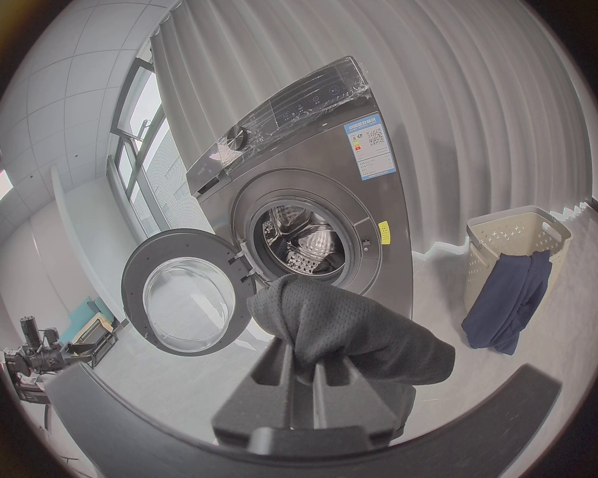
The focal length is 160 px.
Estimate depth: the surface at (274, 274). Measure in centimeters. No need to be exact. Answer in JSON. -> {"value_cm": 55}
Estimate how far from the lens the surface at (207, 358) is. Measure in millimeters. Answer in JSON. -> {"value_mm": 735}
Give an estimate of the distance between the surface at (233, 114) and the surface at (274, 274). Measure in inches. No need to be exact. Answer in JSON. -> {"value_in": 37}
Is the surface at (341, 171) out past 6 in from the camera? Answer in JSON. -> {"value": true}
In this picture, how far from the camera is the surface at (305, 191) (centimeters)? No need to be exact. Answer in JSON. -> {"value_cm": 36}
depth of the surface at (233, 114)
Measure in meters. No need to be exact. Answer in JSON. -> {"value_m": 0.77}
